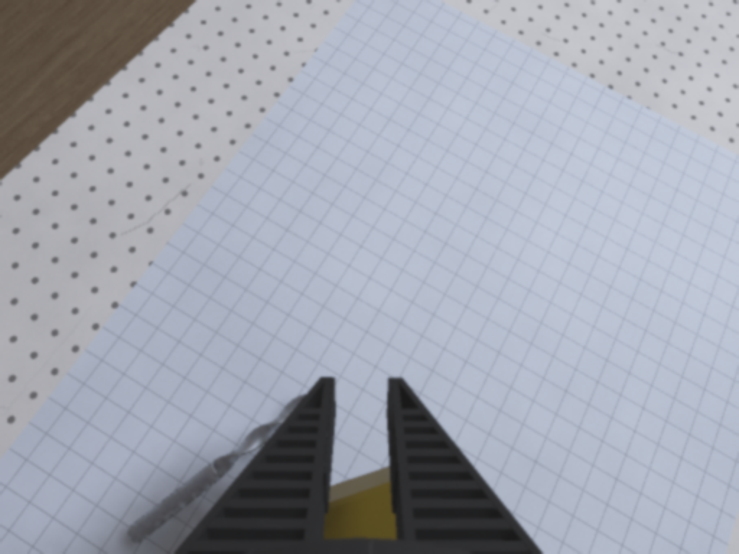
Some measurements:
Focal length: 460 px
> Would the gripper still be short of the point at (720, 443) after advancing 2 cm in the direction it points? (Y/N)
Y.
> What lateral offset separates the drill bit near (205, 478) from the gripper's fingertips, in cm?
Left by 5.4 cm.
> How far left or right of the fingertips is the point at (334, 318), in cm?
Left by 1.1 cm.
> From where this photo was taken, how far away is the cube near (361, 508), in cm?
Approx. 13.4 cm.
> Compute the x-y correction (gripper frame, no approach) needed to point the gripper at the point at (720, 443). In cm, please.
Right by 14.0 cm and down by 5.6 cm.
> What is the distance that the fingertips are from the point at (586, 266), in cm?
Approx. 12.5 cm.
